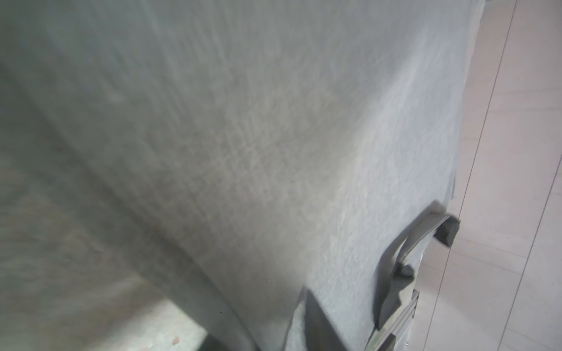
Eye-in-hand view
Question: Going by depth from the camera, is point [88, 252] the nearer one relative to point [301, 315]? Return JSON.
Answer: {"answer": true}

Question: How far is point [147, 316] from me, looking through this camera (inches)? No need to be exact. Return JSON.
Answer: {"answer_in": 3}

Question: Who's farther from the camera here, point [505, 187] or point [75, 295]? Return JSON.
Answer: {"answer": "point [505, 187]"}

Question: Measure the straight-line distance from point [505, 187] to point [301, 315]. [inches] No need to be exact. Return JSON.
Answer: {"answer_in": 24}

Question: What's the camera's distance to point [483, 33] (inches)? No need to be exact. Return JSON.
Answer: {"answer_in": 19}

